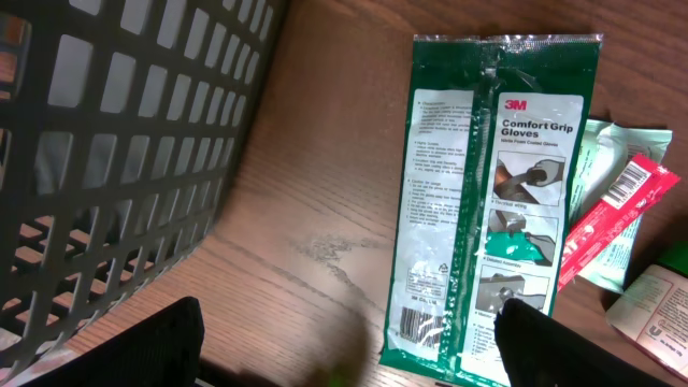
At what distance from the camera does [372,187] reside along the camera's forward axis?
326mm

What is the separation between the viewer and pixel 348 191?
0.33m

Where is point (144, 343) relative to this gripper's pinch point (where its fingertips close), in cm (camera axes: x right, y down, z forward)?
(-4.1, -0.3, -2.3)

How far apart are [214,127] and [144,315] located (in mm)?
260

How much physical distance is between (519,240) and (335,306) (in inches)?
7.07

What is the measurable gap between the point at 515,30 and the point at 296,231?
26.4cm

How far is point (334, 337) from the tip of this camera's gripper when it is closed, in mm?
276

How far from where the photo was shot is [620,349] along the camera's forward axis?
0.30 m

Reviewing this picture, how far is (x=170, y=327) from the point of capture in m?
0.08

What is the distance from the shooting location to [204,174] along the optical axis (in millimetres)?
272

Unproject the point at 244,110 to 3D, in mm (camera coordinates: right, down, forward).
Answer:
(-88, -73, 302)

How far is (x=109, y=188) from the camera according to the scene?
17.0 centimetres

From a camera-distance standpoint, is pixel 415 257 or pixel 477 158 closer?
pixel 477 158

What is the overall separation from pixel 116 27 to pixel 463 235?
268mm

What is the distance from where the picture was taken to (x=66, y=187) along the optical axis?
0.474ft

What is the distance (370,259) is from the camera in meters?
0.33

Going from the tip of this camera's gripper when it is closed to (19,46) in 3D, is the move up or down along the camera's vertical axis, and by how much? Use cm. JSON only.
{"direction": "up", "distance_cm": 8.1}

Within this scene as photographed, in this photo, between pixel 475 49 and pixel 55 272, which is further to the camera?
pixel 475 49

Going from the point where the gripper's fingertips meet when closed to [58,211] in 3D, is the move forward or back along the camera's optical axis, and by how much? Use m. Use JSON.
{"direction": "forward", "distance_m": 0.050}

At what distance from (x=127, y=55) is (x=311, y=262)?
9.45 inches

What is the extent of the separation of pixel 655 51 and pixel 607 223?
144mm

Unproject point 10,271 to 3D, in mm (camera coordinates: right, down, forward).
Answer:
(-129, 30, 133)

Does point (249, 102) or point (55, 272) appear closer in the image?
point (55, 272)

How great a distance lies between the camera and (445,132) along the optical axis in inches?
11.67

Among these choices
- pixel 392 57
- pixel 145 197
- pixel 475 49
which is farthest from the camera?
pixel 392 57

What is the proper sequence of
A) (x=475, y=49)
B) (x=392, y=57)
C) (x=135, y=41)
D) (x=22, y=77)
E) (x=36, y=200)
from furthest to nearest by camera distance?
1. (x=392, y=57)
2. (x=475, y=49)
3. (x=135, y=41)
4. (x=36, y=200)
5. (x=22, y=77)

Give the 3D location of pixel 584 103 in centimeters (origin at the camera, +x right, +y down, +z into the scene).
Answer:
(18.1, -6.9, 26.2)
